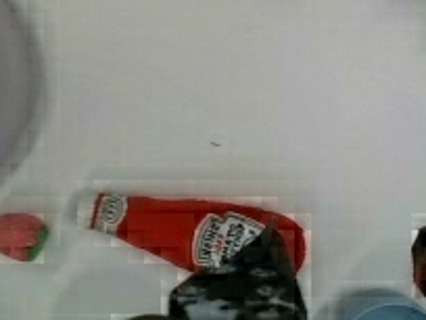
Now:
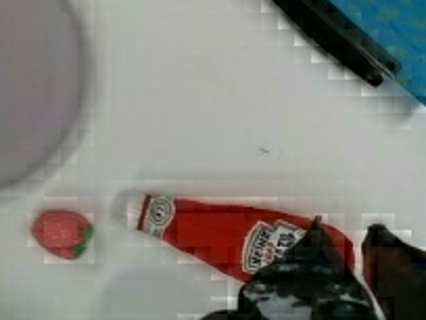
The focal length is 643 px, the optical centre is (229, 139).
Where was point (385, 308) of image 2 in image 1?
on the gripper
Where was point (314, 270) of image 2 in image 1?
on the gripper
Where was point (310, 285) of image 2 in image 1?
on the gripper
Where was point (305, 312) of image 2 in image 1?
on the gripper
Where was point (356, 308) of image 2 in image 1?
on the gripper
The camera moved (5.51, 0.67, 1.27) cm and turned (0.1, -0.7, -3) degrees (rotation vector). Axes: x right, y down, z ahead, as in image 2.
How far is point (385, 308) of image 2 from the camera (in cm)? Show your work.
Same point in image 1: it moves with the camera, so can't triangulate
Depth ≈ 14.0 cm
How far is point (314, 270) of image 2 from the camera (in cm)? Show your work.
Same point in image 1: it moves with the camera, so can't triangulate
Depth ≈ 13.5 cm
